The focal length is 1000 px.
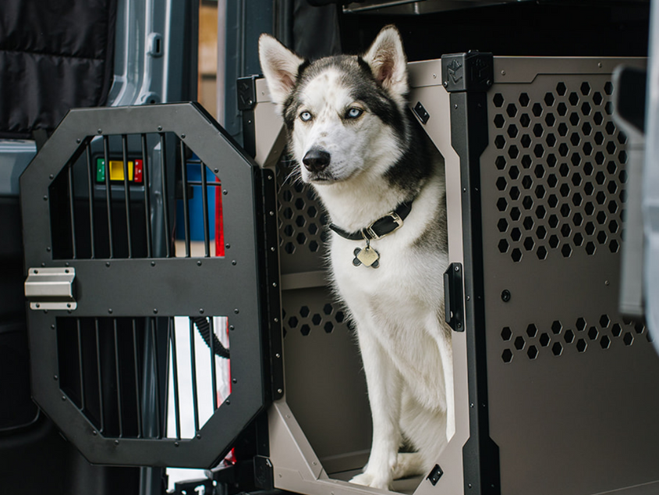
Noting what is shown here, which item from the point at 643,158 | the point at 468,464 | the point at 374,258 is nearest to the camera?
the point at 643,158

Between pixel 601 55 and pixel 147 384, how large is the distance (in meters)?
1.56

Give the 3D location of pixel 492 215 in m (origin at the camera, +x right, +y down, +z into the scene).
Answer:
(0.35, -0.07, 2.15)

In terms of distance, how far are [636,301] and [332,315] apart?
162 cm

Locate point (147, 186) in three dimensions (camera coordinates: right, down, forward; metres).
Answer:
(-0.48, -0.16, 2.68)

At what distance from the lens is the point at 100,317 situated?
2575 mm

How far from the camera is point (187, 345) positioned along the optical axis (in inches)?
122

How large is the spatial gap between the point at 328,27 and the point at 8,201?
104cm

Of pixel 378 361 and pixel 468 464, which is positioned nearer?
pixel 468 464

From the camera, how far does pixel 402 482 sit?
275cm

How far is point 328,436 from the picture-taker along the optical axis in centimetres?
283

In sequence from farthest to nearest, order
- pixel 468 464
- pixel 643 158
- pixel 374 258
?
pixel 374 258 > pixel 468 464 > pixel 643 158

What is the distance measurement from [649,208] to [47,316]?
178cm

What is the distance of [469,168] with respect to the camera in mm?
2116

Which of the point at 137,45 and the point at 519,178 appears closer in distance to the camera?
the point at 519,178

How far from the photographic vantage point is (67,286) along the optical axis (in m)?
2.54

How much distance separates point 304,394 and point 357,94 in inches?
32.5

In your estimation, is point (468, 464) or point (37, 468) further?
point (37, 468)

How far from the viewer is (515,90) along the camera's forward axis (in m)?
2.19

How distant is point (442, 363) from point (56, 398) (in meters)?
1.00

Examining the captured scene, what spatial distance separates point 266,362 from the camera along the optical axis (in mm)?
2466

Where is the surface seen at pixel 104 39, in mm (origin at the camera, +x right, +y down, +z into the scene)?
(-603, -559, 2746)

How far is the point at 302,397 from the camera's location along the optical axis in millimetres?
2725
